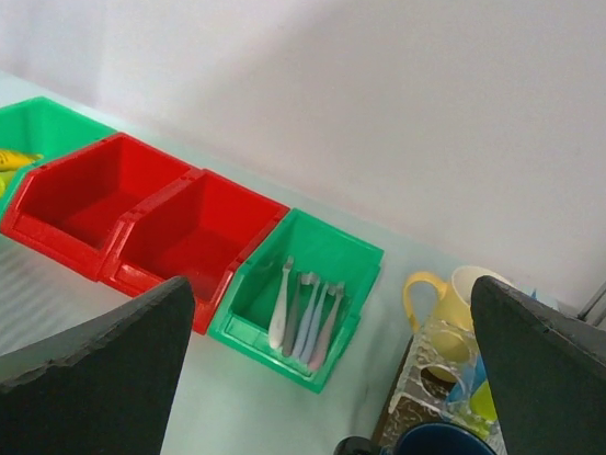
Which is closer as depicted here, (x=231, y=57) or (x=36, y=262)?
(x=36, y=262)

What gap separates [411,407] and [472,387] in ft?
0.188

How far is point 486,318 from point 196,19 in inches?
26.74

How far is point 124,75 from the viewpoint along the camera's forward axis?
0.775m

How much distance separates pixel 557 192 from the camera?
64.0 cm

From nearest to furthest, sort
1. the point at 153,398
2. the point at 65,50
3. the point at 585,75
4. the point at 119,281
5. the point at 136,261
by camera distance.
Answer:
the point at 153,398, the point at 119,281, the point at 136,261, the point at 585,75, the point at 65,50

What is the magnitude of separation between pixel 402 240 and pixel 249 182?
256 millimetres

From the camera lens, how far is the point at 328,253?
561 mm

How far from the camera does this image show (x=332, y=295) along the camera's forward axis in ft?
1.793

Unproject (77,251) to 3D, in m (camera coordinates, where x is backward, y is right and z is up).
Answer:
(-0.472, -0.219, -0.024)

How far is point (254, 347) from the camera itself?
43.5 cm

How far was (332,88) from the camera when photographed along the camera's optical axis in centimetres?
67.5

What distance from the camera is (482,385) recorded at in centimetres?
35.4

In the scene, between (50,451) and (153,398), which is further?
(153,398)

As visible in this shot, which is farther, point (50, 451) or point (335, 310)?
point (335, 310)

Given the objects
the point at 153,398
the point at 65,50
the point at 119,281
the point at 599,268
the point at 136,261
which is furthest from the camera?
the point at 65,50

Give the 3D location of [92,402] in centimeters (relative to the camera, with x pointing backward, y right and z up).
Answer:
(-9.1, -4.0, -3.3)

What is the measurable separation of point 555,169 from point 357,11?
0.341m

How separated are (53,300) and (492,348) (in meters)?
0.451

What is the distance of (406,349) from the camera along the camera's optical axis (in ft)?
1.631

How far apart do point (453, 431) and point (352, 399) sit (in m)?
0.152

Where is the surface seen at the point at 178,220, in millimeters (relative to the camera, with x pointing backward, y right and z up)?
(-551, -142, 7)

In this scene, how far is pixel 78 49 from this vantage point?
0.780 m
